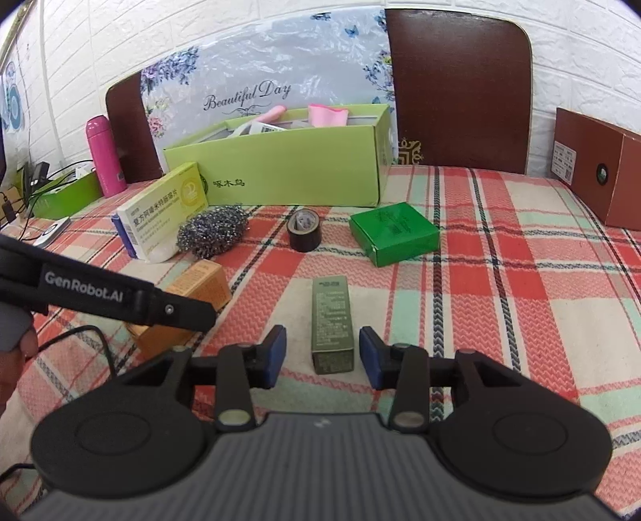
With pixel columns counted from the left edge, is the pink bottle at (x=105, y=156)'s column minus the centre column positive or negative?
negative
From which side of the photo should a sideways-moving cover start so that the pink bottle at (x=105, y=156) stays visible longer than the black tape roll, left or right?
right
